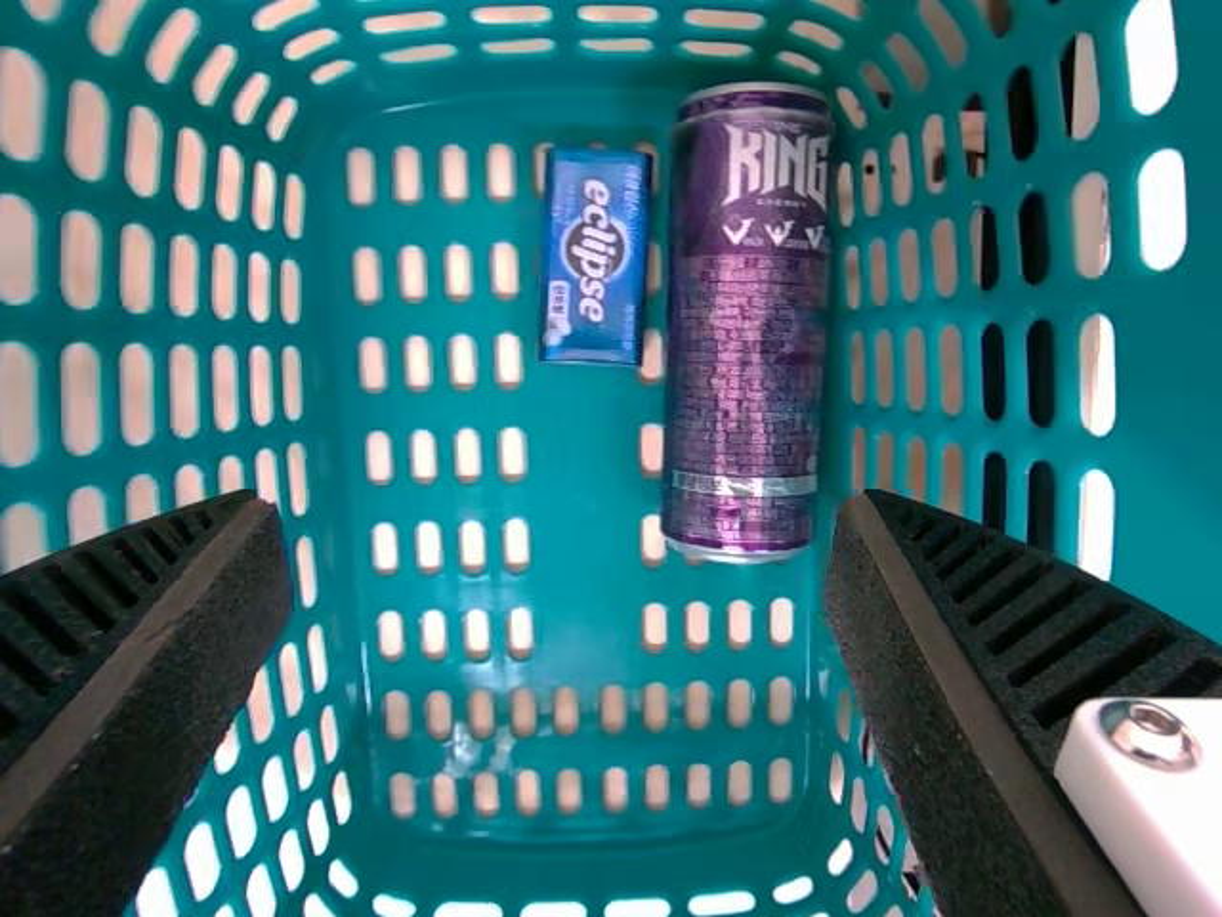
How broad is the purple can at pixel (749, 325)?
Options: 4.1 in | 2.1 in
2.1 in
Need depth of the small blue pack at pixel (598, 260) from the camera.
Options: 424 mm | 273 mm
273 mm
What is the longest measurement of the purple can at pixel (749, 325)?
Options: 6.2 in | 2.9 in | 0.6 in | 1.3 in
6.2 in
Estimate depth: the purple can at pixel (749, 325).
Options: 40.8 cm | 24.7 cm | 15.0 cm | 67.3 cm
24.7 cm
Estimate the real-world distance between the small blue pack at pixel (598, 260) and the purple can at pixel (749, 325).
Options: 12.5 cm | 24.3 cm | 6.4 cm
6.4 cm
